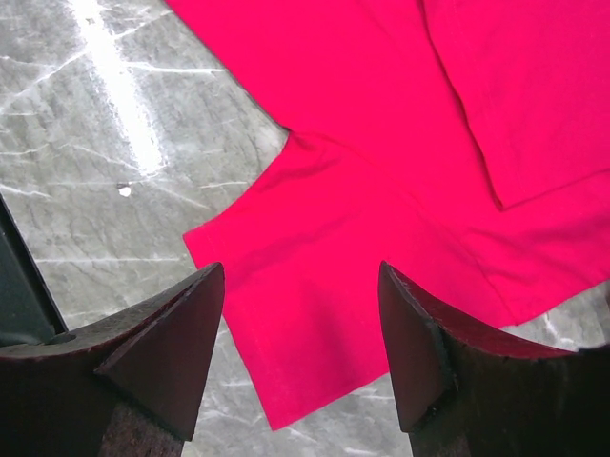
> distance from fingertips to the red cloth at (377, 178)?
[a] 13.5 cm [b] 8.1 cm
a
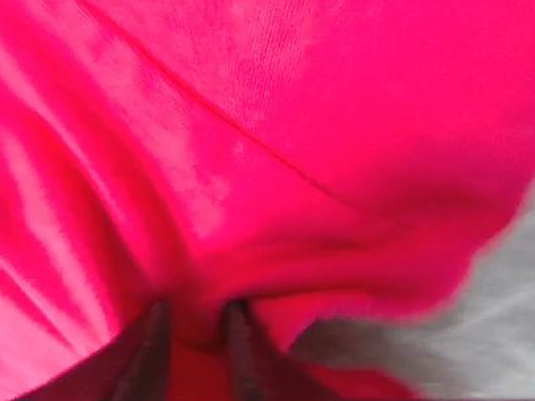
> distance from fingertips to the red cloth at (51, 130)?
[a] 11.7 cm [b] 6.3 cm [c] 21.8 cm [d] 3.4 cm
b
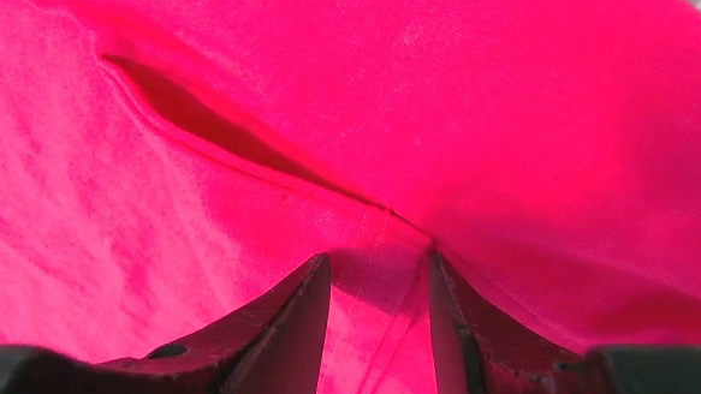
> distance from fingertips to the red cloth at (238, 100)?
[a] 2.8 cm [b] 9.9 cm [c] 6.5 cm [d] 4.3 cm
c
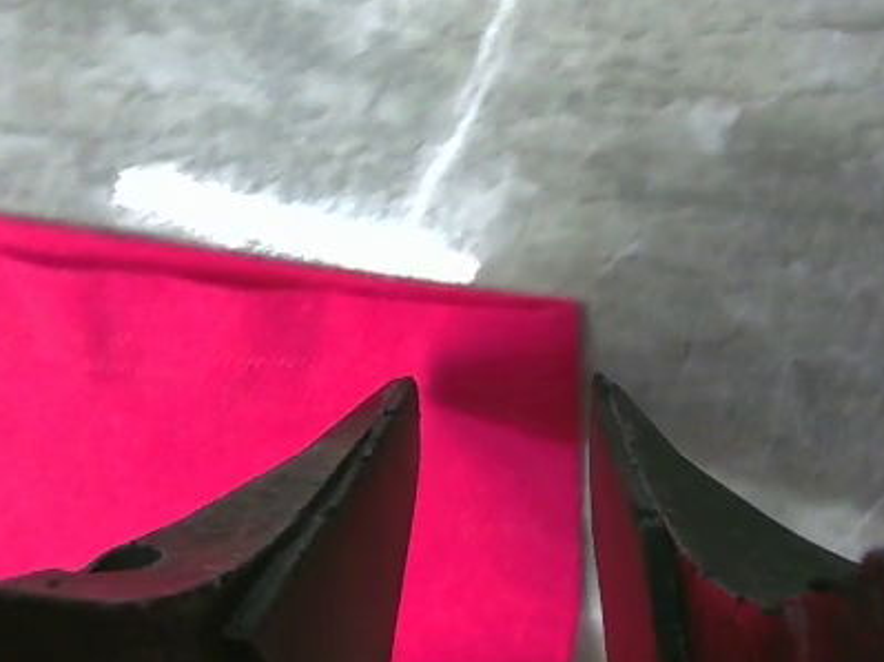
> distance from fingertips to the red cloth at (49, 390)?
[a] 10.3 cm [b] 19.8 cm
a
